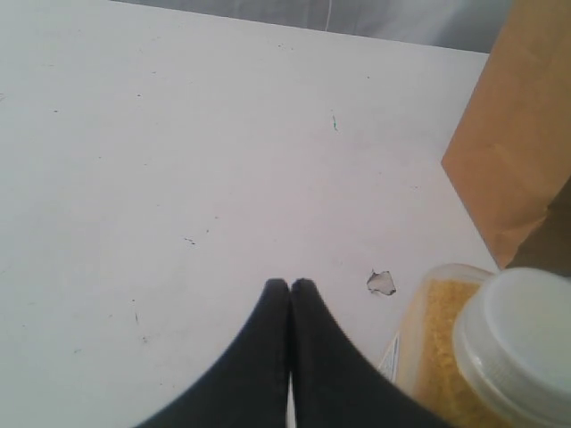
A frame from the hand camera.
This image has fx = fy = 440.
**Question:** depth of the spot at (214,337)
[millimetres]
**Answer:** 268

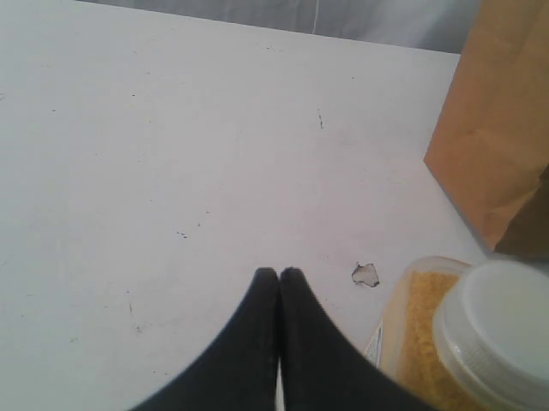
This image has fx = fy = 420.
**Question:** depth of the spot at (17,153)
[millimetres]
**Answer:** 377

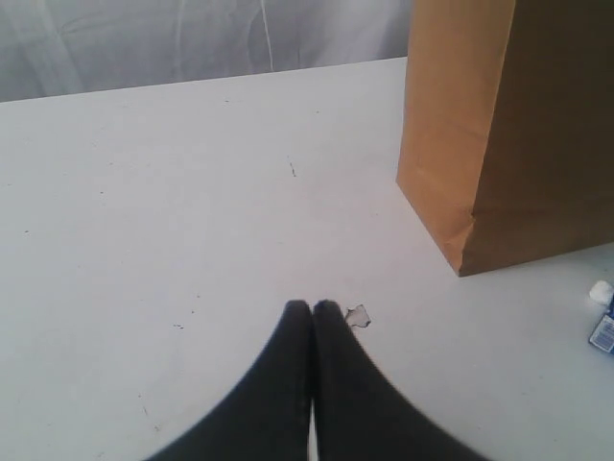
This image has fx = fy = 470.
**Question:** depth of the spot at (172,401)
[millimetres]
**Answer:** 338

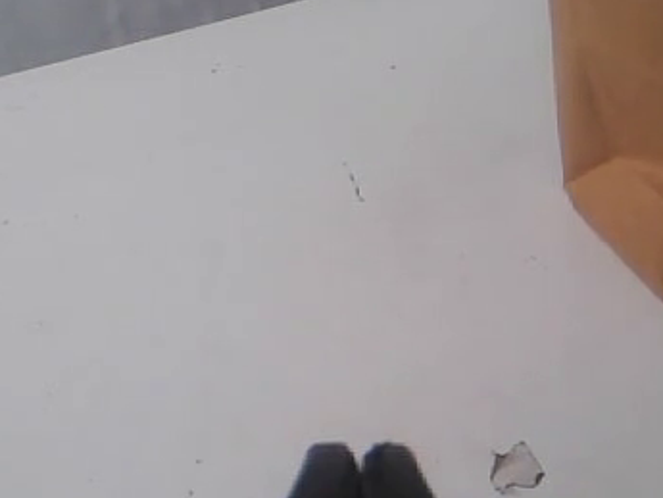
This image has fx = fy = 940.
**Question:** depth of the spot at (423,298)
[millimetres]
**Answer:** 467

